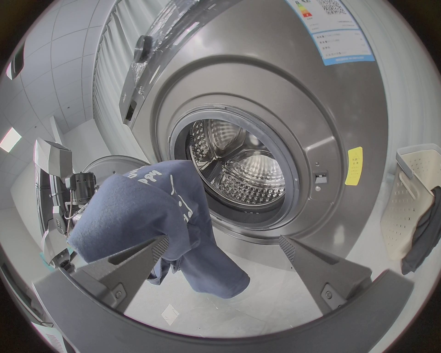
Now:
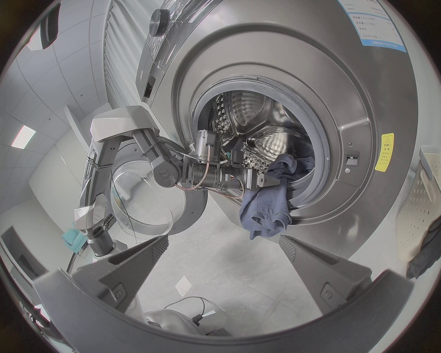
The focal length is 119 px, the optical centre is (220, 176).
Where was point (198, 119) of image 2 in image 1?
[175, 144]
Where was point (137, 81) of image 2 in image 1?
[120, 103]
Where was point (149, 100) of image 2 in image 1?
[130, 122]
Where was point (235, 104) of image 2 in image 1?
[214, 129]
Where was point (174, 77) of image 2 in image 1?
[153, 104]
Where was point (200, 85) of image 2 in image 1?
[176, 112]
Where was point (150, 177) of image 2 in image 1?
hidden
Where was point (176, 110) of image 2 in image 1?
[155, 135]
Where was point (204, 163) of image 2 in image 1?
moved
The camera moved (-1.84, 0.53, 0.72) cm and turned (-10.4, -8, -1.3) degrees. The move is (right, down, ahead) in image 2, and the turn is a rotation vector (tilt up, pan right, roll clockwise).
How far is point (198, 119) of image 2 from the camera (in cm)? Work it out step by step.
In image 1: (175, 144)
Lens distortion: small
Without the rotation = (175, 144) rotated by (10.4, 8, 1.3) degrees = (192, 120)
Disparity in x = 192 − 198 = -6 px, too small to triangulate
Estimated depth ≈ 25.6 cm
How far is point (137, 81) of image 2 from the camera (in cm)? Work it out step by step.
In image 1: (120, 103)
Lens distortion: too large to triangulate
Estimated depth ≈ 27.7 cm
